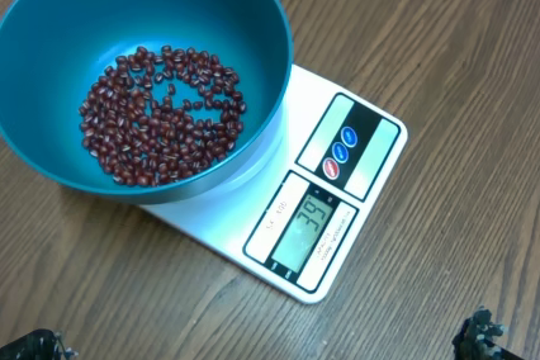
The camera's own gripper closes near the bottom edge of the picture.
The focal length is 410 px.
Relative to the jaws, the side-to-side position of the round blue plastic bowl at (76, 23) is 12.0 centimetres to the left.
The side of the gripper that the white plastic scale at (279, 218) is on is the right.
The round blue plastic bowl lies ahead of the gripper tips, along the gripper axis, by 22.0 centimetres.
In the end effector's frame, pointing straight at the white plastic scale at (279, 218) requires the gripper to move down.
